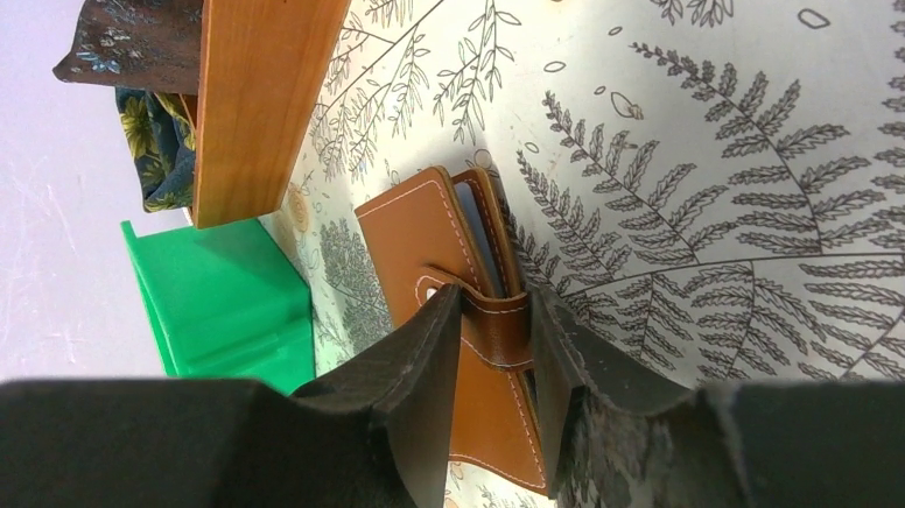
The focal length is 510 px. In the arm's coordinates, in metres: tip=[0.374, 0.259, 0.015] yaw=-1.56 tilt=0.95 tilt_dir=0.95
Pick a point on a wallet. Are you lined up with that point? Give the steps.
Wallet: pixel (434, 231)
Going straight down, the gripper lands at: (496, 296)
Error right in the picture ≈ -0.025 m
Error up in the picture ≈ 0.014 m
Picture right, in the arm's axes = (cos(yaw), sin(yaw)) = (cos(-1.56), sin(-1.56)) = (0.011, -1.000)
Picture up, in the arm's axes = (-sin(yaw), cos(yaw)) = (1.000, 0.011)
Move = error right × picture right + error up × picture up = -0.025 × (0.011, -1.000) + 0.014 × (1.000, 0.011) = (0.014, 0.025) m
Goal = tip + move = (0.374, 0.259) + (0.014, 0.025) = (0.388, 0.284) m
Length of the move = √(0.014² + 0.025²) = 0.029 m
Lined up (within 0.02 m)? 0.029 ≥ 0.02, so no
